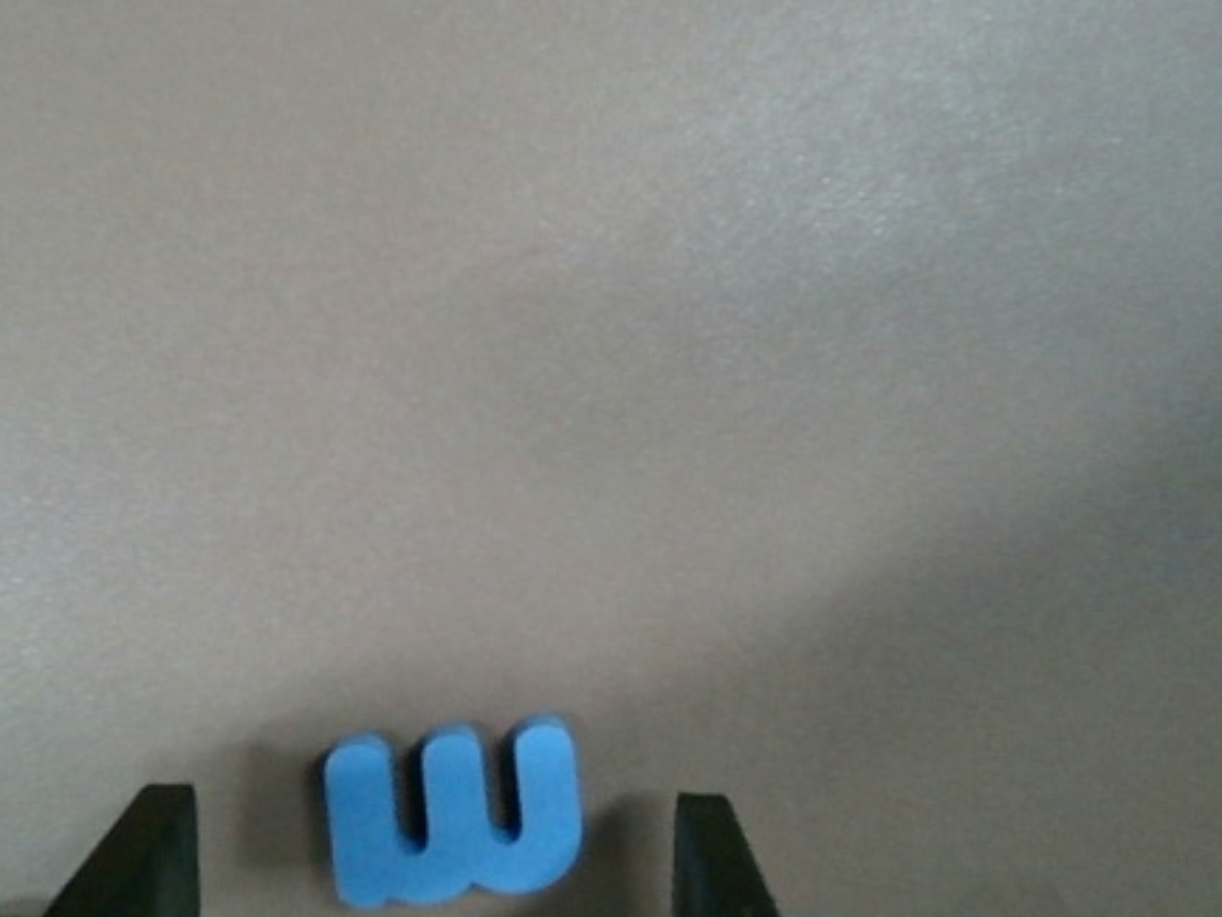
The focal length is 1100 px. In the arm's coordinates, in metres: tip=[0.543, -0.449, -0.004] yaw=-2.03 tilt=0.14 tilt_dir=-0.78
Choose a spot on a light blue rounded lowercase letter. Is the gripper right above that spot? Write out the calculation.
Light blue rounded lowercase letter: pixel (452, 819)
Where the gripper would land: (434, 868)
Error right in the image ≈ 0.004 m
Error up in the image ≈ 0.008 m
Image right, in the arm's axes = (cos(yaw), sin(yaw)) = (cos(-2.03), sin(-2.03)) = (-0.443, -0.896)
Image up, in the arm's axes = (-sin(yaw), cos(yaw)) = (0.896, -0.443)
Move = error right × image right + error up × image up = 0.004 × (-0.443, -0.896) + 0.008 × (0.896, -0.443) = (0.005, -0.007) m
Target = tip + move = (0.543, -0.449) + (0.005, -0.007) = (0.548, -0.456) m
Length of the move = √(0.005² + (-0.007)²) = 0.009 m
Lined up (within 0.02 m)? 0.009 < 0.02, so yes
